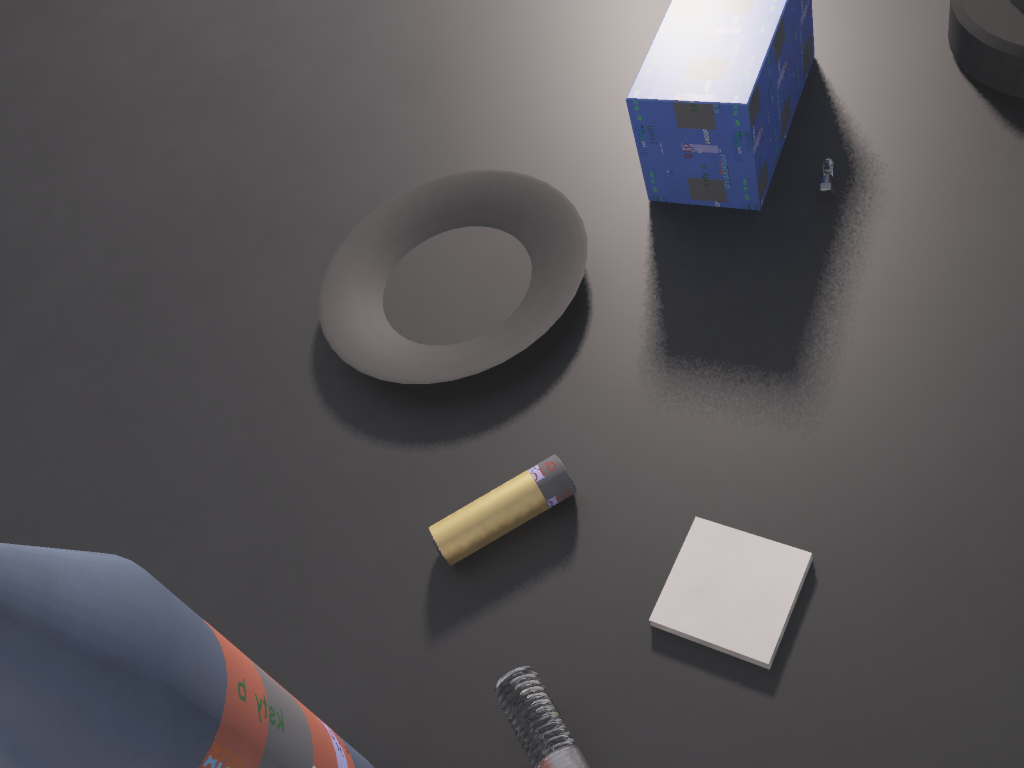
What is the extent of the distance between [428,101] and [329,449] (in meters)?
0.279

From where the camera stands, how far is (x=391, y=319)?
61.9 cm

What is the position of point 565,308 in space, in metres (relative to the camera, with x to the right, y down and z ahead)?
(0.028, -0.040, 0.572)

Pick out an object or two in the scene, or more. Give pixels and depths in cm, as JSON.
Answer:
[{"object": "box", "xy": [719, 98], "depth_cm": 54.8}, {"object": "tile", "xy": [732, 591], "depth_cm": 46.6}]

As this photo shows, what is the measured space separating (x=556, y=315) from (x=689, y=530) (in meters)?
0.143

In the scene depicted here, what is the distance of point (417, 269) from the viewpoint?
63.7cm

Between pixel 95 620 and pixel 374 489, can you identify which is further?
pixel 374 489

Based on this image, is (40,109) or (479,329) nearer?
(479,329)

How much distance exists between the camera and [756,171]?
0.576 m

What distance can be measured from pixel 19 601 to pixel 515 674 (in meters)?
0.218

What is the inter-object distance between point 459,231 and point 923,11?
0.313 m

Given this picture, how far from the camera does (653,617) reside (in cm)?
46.9

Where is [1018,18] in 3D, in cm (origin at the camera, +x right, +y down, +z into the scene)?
(27.3, -19.7, 58.4)

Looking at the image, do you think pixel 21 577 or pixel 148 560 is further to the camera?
pixel 148 560

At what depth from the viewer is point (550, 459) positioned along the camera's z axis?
514 mm

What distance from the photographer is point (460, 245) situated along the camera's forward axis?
0.640 metres

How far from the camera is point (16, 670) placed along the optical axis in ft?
0.906

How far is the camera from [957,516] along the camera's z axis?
466 millimetres
